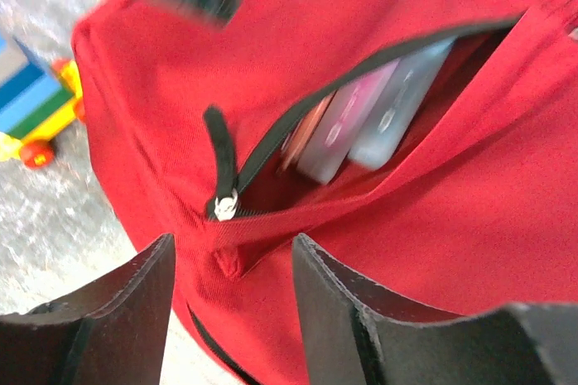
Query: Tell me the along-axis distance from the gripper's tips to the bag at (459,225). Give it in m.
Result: Approx. 0.032 m
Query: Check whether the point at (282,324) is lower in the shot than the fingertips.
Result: Yes
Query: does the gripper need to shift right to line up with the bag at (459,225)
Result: Yes
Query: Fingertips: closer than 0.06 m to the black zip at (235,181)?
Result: Yes
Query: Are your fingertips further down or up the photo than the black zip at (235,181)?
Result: Down
